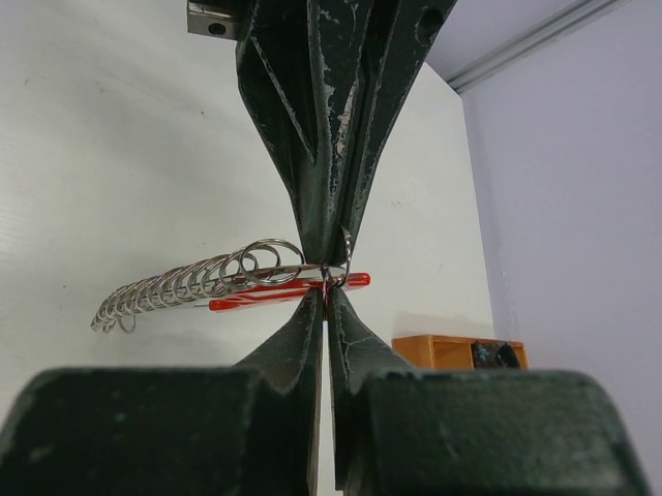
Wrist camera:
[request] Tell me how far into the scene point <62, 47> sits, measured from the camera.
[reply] roughly 271 mm
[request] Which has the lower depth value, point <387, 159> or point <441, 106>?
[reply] point <387, 159>
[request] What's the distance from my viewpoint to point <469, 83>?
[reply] roughly 809 mm
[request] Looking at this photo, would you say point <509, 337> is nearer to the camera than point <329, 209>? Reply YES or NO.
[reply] NO
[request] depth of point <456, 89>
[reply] roughly 824 mm
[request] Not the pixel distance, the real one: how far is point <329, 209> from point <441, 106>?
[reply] roughly 663 mm
